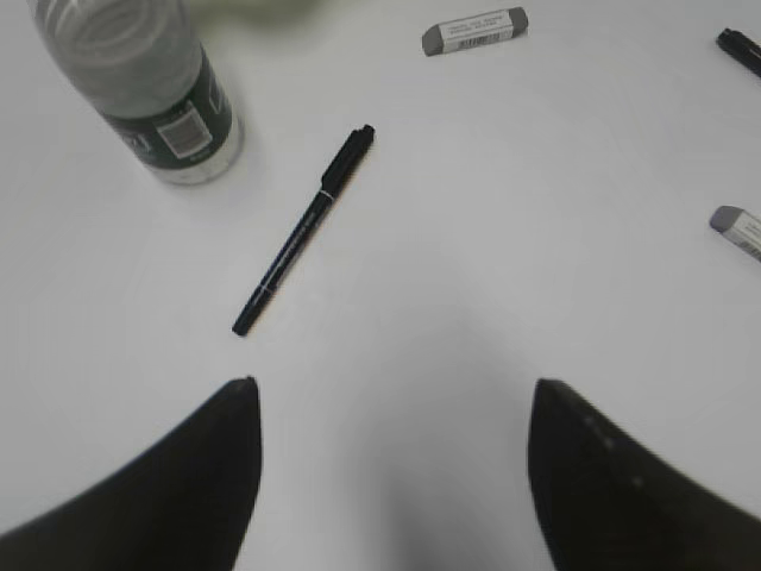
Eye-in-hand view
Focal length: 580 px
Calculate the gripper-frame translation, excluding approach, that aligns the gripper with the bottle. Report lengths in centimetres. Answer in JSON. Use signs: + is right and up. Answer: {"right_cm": -10.7, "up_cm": 6.9}
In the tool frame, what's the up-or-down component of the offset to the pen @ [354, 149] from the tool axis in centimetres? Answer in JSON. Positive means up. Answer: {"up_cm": 1.7}
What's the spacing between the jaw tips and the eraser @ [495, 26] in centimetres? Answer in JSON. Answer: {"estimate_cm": 30.6}
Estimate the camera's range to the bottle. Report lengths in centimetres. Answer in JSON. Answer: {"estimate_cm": 24.5}
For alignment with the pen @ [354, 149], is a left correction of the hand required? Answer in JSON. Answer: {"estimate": true}
